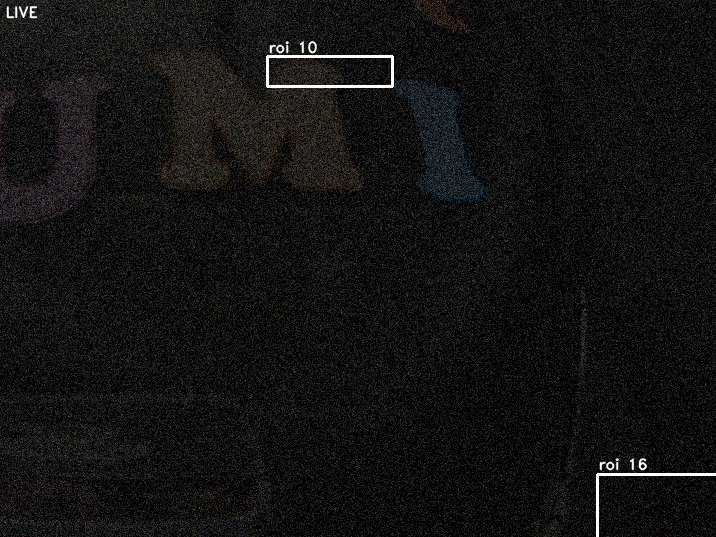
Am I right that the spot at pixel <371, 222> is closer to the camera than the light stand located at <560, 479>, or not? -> yes
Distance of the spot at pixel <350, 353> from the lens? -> 76.0 cm.
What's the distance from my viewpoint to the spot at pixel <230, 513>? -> Estimated at 25.7 cm.
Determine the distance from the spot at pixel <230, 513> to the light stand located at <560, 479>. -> I get 101.6 cm.
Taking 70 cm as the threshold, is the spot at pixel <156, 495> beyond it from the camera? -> no
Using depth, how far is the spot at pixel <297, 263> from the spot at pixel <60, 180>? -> Just about 39.0 cm.
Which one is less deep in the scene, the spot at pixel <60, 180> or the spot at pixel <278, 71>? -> the spot at pixel <60, 180>
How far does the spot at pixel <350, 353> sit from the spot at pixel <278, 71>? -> That's roughly 54.9 cm.
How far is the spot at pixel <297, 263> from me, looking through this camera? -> Around 74.9 cm.
